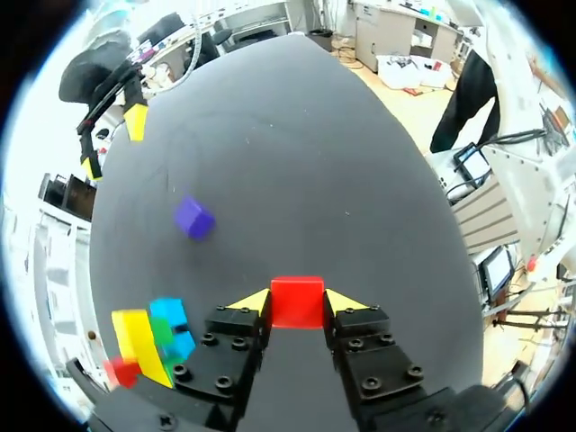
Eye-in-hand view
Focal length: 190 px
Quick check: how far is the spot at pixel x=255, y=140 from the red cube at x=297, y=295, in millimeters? 200 mm
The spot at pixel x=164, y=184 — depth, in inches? 9.3 in
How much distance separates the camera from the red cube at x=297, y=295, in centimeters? 10.4 cm
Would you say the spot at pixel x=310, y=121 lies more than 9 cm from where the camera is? yes
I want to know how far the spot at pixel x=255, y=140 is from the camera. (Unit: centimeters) 22.8 cm
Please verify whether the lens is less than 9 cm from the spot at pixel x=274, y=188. no
